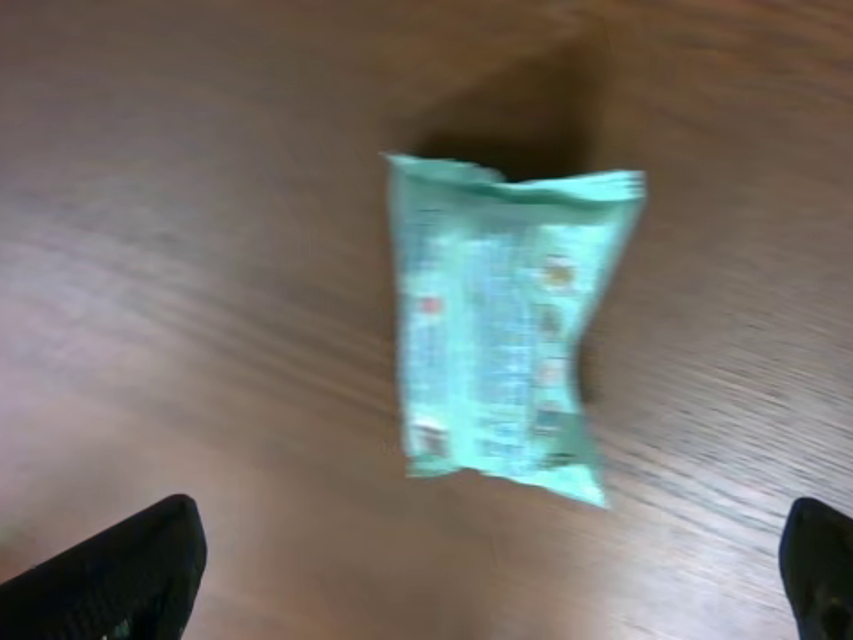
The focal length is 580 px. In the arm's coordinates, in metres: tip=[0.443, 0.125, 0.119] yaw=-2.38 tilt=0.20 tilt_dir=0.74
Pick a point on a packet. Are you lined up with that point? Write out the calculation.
Packet: at (509, 246)
Going straight down, the gripper lands at: (545, 312)
Gap right in the image ≈ -0.012 m
Gap up in the image ≈ 0.021 m
Image right, in the arm's axes = (cos(yaw), sin(yaw)) = (cos(-2.38), sin(-2.38)) = (-0.724, -0.690)
Image up, in the arm's axes = (-sin(yaw), cos(yaw)) = (0.690, -0.724)
Move = gap right × image right + gap up × image up = -0.012 × (-0.724, -0.690) + 0.021 × (0.690, -0.724) = (0.023, -0.007) m
Goal = tip + move = (0.443, 0.125) + (0.023, -0.007) = (0.466, 0.118) m
Distance to move = √(0.023² + (-0.007)²) = 0.024 m
Lined up (within 0.02 m)? 0.024 ≥ 0.02, so no
